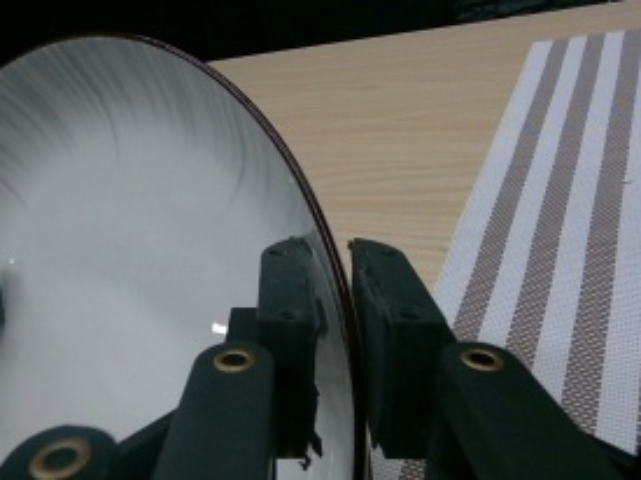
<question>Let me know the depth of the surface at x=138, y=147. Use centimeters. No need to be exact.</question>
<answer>14 centimeters</answer>
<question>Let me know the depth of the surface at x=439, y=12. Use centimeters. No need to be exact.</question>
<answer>206 centimeters</answer>
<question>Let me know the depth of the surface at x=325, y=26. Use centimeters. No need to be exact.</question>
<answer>166 centimeters</answer>
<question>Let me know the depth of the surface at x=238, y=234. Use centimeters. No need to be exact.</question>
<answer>13 centimeters</answer>
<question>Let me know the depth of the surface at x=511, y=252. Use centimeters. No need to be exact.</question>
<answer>25 centimeters</answer>
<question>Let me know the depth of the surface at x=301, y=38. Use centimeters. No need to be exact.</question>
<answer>164 centimeters</answer>
